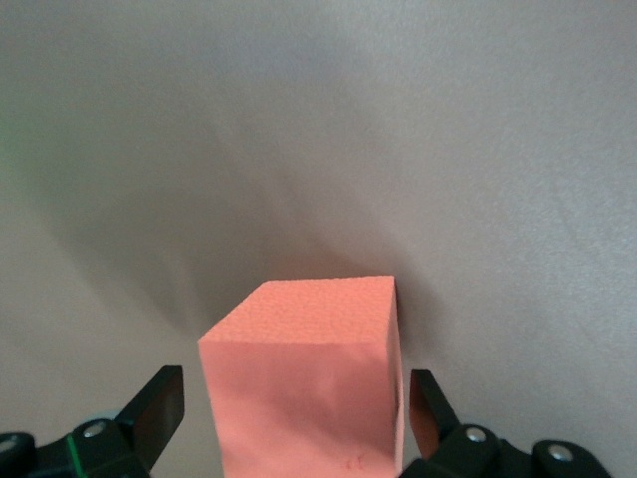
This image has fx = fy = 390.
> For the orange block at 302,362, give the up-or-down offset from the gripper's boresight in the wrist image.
up by 0.033 m
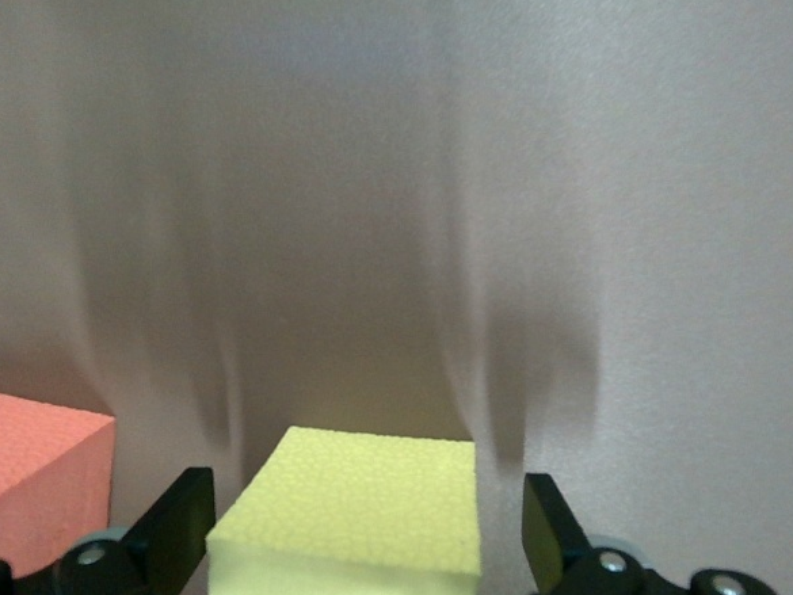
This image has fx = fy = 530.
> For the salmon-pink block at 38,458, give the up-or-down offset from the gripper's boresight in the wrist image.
up by 0.019 m
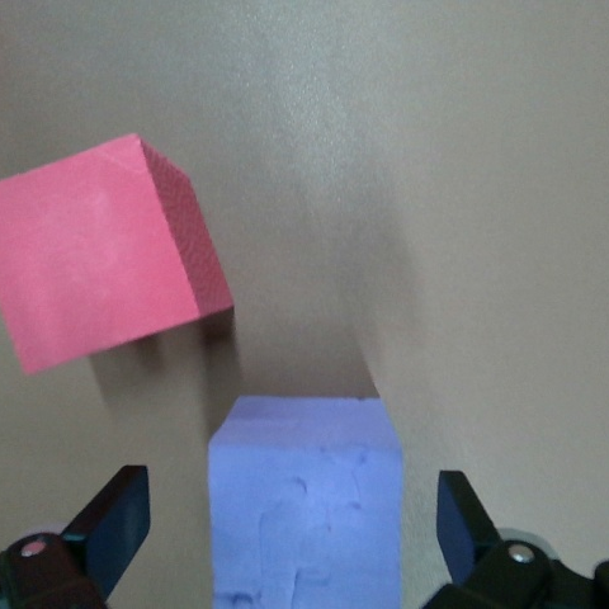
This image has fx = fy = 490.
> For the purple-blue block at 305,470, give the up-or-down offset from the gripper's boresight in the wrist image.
up by 0.012 m
